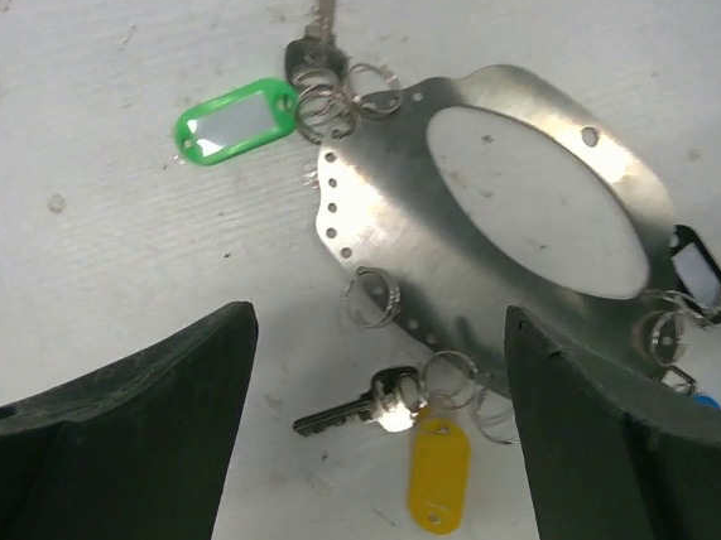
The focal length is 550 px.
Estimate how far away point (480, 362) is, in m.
0.22
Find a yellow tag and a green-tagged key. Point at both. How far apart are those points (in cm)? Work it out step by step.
Yellow tag: pixel (434, 486), depth ≈ 21.3 cm
Green-tagged key: pixel (231, 125), depth ≈ 20.8 cm
Gap across the image ≈ 16.0 cm
Depth gap = 21.3 − 20.8 = 0.5 cm
Straight-line distance = √(gap across the image² + depth gap²) = √(16.0² + 0.5²) = 16.0 cm
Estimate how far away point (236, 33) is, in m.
0.21
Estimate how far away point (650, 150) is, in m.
0.23
